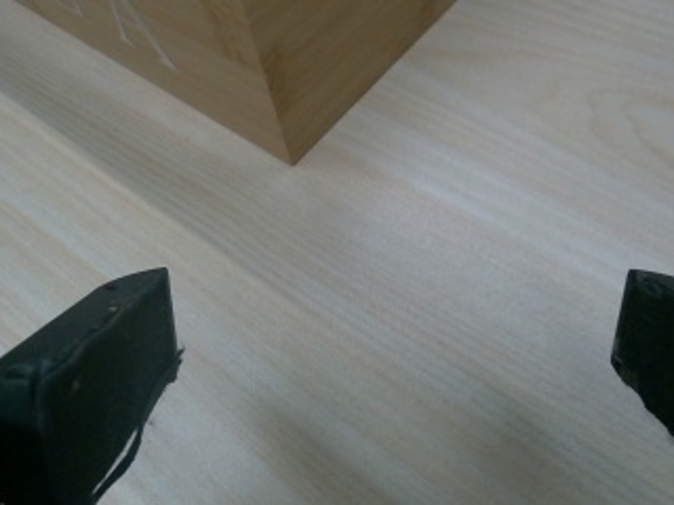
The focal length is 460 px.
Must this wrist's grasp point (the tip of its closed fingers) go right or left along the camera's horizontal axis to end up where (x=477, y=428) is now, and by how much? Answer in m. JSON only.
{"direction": "right", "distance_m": 0.023}

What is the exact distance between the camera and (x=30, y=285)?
149 millimetres

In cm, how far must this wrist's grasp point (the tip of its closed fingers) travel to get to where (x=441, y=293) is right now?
2.7

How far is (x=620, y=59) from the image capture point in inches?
6.56

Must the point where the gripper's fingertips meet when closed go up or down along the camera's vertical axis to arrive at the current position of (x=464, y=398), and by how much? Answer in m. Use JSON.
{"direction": "down", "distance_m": 0.032}

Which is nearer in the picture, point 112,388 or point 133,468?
point 112,388

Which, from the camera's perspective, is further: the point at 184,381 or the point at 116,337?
the point at 184,381

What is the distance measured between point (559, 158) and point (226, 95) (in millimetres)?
112

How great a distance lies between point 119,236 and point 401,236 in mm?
93

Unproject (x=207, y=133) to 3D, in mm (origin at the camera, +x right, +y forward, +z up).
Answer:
(-48, 171, 44)

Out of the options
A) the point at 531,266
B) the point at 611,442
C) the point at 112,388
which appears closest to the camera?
the point at 112,388

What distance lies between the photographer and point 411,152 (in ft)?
0.514

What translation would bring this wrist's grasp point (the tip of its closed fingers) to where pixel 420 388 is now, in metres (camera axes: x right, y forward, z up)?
(0.009, 0.008, -0.029)

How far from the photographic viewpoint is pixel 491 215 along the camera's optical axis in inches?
5.59

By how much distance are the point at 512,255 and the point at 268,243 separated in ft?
0.246

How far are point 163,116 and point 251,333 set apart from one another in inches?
3.82

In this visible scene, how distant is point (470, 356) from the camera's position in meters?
0.123

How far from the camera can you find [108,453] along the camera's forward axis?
2.68 inches

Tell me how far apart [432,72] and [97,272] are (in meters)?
0.138

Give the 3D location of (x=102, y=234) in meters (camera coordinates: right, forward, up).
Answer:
(-0.078, 0.155, 0.006)

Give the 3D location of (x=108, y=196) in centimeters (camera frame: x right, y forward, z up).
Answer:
(-7.9, 16.2, 1.9)

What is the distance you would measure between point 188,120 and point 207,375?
98 mm

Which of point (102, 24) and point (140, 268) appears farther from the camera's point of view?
point (102, 24)

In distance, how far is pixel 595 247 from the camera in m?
0.133

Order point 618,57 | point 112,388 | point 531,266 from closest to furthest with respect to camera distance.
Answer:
point 112,388
point 531,266
point 618,57

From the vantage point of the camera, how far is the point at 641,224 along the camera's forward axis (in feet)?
0.443

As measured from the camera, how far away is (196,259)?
146 mm
